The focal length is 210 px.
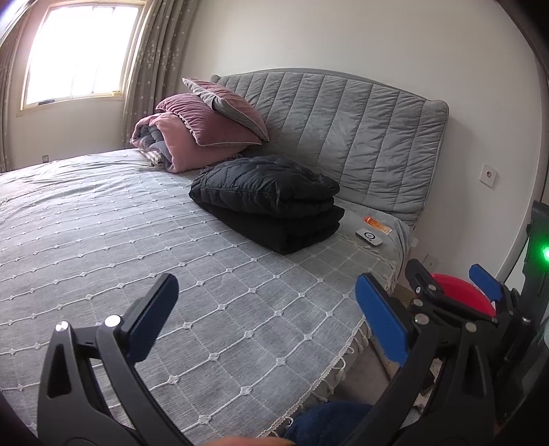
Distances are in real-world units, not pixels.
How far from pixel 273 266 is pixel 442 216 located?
0.80 m

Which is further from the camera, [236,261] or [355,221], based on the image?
[355,221]

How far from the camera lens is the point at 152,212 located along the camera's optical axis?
57.9cm

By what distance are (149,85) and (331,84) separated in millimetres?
1903

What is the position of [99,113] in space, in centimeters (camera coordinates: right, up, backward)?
(-173.3, 112.0, -149.2)

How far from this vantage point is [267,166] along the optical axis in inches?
19.58

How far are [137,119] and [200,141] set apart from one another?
5.216 feet

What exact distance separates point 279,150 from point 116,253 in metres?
0.93

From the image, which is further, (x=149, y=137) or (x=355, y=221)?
(x=149, y=137)

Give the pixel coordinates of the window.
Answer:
(76, 47)

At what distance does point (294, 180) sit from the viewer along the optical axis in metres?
0.44

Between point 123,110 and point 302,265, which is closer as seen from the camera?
point 302,265

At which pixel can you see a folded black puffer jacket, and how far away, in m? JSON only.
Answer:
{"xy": [271, 199], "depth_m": 0.417}

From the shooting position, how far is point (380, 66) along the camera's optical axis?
2.307 ft

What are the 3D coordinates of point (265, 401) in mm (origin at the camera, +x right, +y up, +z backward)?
(0, -236, -199)

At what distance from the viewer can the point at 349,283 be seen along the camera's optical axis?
421mm

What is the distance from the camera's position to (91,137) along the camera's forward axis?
60.54 inches

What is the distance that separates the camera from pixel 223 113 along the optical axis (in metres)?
0.89

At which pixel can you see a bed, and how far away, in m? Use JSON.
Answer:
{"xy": [103, 240], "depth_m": 0.418}

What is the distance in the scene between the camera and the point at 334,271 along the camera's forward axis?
45.1 centimetres
